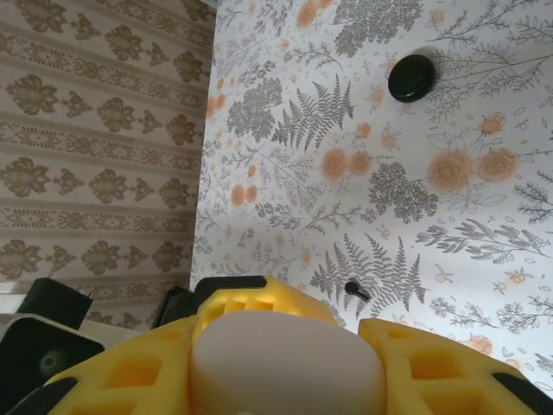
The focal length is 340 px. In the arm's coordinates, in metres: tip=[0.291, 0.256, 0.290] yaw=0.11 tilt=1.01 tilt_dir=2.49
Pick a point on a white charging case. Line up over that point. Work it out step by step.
White charging case: at (285, 350)
Where the gripper would land: (283, 335)
Error right in the image ≈ 0.018 m
Error up in the image ≈ 0.002 m
Image right, in the arm's axes = (cos(yaw), sin(yaw)) = (cos(0.11), sin(0.11)) = (0.994, 0.110)
Image up, in the arm's axes = (-sin(yaw), cos(yaw)) = (-0.110, 0.994)
Move = error right · image right + error up · image up = 0.018 · (0.994, 0.110) + 0.002 · (-0.110, 0.994) = (0.018, 0.004) m
Target = tip + move = (0.291, 0.256) + (0.018, 0.004) = (0.309, 0.260) m
Distance to move = √(0.018² + 0.004²) = 0.018 m
Lined up to begin with (within 0.02 m)? 0.018 < 0.02, so yes
